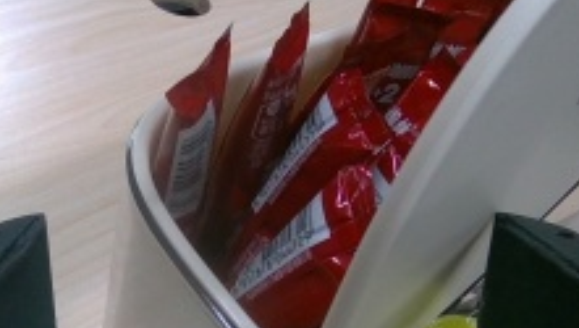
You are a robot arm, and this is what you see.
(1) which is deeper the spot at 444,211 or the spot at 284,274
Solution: spot at 284,274
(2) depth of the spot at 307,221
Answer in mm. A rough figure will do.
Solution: 120
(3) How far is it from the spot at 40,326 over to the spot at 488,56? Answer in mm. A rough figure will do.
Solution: 74
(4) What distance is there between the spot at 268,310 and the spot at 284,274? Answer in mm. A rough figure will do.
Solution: 10
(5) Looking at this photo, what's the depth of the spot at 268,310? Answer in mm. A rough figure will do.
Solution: 124
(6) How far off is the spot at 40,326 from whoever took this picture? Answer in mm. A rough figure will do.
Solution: 86
